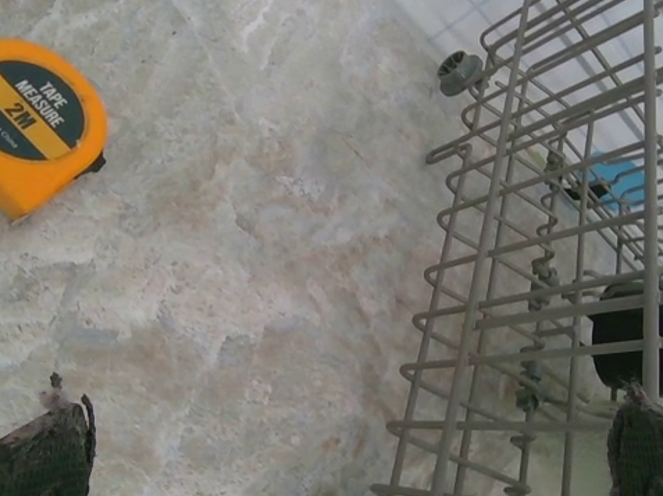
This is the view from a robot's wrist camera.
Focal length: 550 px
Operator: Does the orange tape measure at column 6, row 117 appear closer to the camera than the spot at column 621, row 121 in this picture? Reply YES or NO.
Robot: YES
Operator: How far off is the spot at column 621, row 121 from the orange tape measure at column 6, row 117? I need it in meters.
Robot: roughly 0.467 m
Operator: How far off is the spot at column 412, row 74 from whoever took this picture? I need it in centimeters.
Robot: roughly 40.9 cm
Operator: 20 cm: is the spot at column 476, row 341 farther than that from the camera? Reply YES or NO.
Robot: YES
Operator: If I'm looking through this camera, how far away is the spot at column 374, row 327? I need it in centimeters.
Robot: roughly 32.1 cm
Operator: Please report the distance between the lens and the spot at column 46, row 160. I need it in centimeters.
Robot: roughly 20.7 cm
